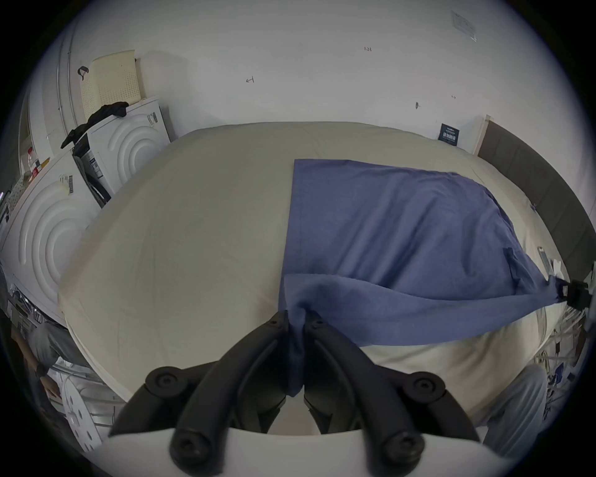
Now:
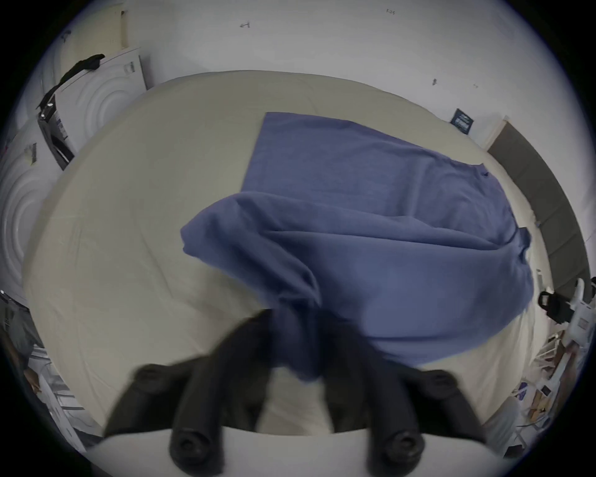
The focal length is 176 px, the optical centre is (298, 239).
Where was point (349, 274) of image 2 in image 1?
[357, 248]
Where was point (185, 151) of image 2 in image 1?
[242, 190]
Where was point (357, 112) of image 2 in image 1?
[357, 149]
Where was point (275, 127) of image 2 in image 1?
[302, 172]
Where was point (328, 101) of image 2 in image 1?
[334, 143]
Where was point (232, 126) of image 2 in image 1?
[272, 172]
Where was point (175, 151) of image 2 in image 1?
[234, 190]
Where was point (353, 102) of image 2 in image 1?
[353, 140]
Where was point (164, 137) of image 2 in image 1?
[218, 179]
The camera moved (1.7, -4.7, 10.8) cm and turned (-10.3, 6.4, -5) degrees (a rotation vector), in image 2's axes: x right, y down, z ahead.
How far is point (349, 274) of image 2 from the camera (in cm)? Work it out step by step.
In image 1: (357, 248)
Lens distortion: small
Without the rotation = (357, 248) rotated by (10.3, -6.4, 5) degrees = (336, 221)
Shift in y = 221 - 274 = -53 px
Pixels from centre = 221 - 239 = -18 px
Depth = (focal length * move down - pixels from centre * move ahead) / shift = (176 * (-4.7) - (-18) * 10.8) / (-53) = (-827.2 - (-194.4)) / (-53) = -632.8 / (-53) = 11.9 cm
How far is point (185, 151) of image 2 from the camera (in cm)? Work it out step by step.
In image 1: (242, 190)
Lens distortion: too large to triangulate
Depth by eye ~ 18.3 cm
